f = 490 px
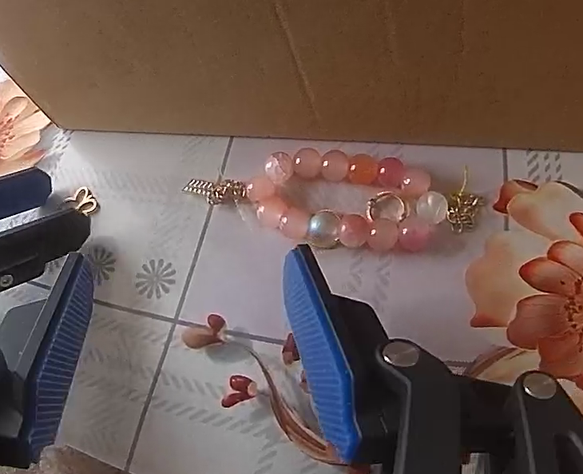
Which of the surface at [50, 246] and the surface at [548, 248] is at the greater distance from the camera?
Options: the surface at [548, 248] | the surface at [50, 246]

the surface at [50, 246]

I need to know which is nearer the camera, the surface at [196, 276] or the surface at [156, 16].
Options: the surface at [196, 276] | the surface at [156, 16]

the surface at [156, 16]

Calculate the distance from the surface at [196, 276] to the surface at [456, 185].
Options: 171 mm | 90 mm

90 mm

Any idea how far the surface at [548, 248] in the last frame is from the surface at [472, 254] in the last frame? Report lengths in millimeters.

25 mm

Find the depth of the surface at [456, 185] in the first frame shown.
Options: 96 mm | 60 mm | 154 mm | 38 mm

154 mm

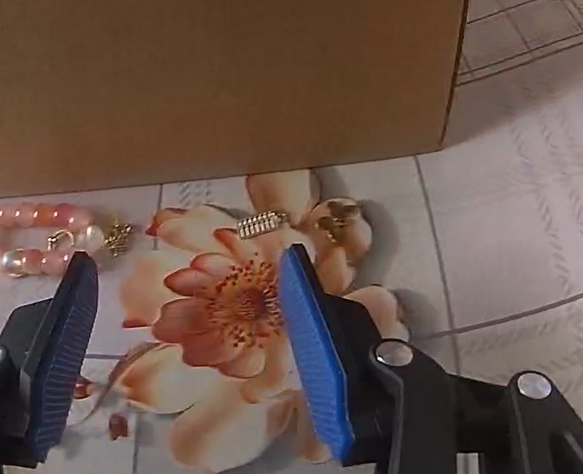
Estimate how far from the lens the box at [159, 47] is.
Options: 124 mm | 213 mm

124 mm

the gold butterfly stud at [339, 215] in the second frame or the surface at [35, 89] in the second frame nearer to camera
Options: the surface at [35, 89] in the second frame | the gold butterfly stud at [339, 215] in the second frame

the surface at [35, 89] in the second frame

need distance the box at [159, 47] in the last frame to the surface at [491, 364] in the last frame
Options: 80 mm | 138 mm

138 mm

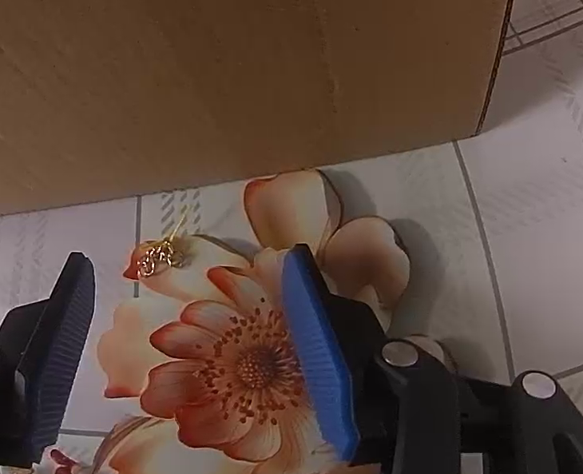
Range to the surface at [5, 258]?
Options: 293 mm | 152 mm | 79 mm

152 mm

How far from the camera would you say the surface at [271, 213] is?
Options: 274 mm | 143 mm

143 mm

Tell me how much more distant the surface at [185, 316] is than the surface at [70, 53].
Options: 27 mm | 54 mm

54 mm

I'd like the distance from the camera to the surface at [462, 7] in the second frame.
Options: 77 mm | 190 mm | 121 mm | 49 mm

121 mm

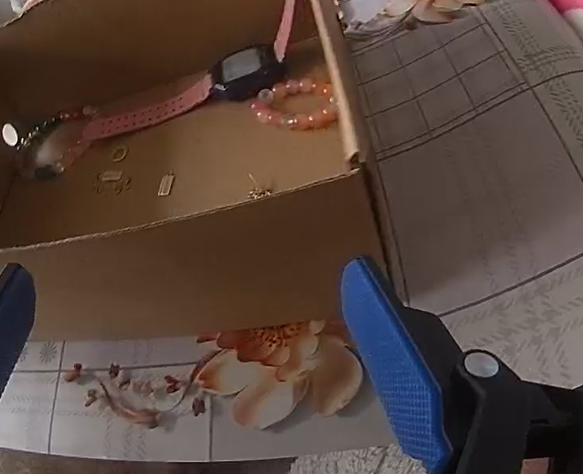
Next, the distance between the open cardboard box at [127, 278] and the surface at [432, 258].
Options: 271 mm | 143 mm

143 mm

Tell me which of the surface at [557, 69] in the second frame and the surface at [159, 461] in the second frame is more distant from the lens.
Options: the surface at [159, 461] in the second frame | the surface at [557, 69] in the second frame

the surface at [557, 69] in the second frame

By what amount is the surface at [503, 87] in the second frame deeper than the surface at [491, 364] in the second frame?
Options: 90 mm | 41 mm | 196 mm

41 mm

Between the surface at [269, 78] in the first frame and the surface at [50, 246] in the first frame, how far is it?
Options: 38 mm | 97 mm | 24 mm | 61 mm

97 mm

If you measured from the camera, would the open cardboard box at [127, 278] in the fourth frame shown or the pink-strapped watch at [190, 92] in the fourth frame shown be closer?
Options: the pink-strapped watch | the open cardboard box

the open cardboard box

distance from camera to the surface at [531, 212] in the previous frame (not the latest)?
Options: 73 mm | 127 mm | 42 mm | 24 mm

127 mm

